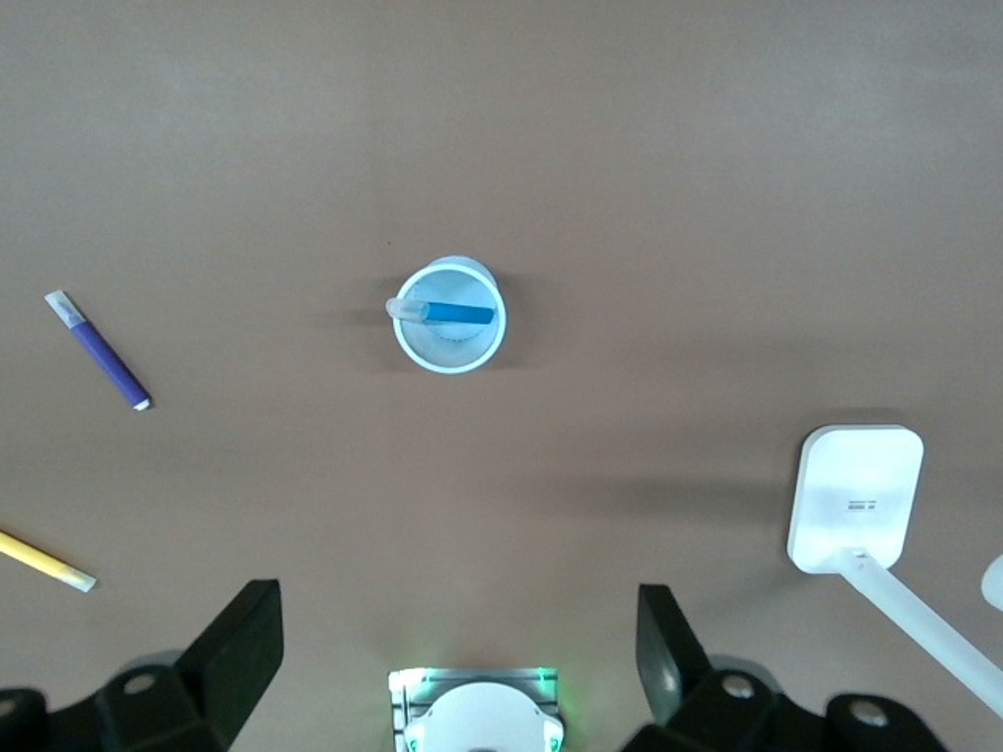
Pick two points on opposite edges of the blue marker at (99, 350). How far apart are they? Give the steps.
Physical span ≈ 13.6 cm
Endpoints: (53, 293), (147, 408)
Span in the image = sqrt((147 - 53)^2 + (408 - 293)^2) = 149 px
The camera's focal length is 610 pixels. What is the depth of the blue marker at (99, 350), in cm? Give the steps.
Depth = focal length * physical span / span in the image = 610 * 13.6 / 149 = 55.7 cm
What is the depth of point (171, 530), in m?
0.65
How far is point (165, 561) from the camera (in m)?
0.66
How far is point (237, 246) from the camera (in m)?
0.56
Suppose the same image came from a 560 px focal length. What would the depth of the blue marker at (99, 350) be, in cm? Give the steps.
Depth = focal length * physical span / span in the image = 560 * 13.6 / 149 = 51.1 cm
